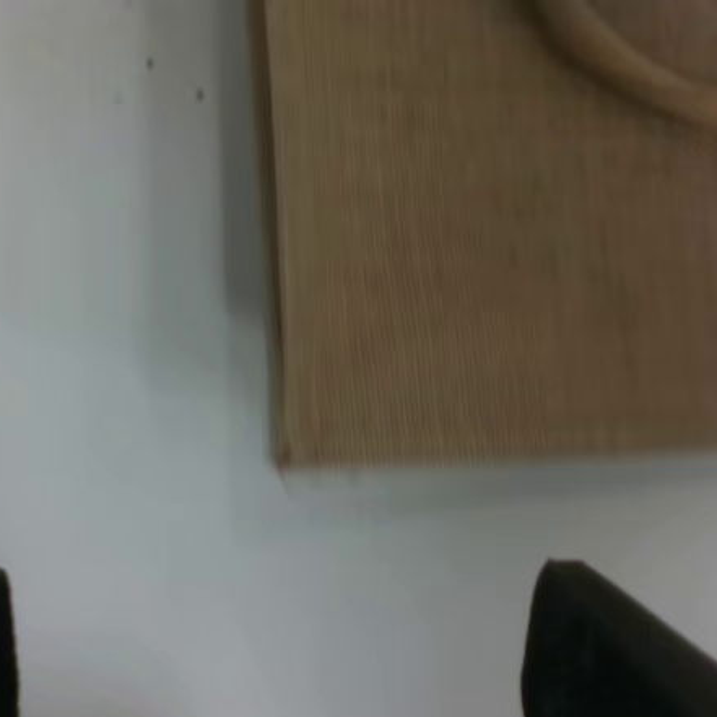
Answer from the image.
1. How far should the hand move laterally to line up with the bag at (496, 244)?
Maybe 0.091 metres right.
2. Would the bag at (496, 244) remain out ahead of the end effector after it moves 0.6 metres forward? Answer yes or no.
No
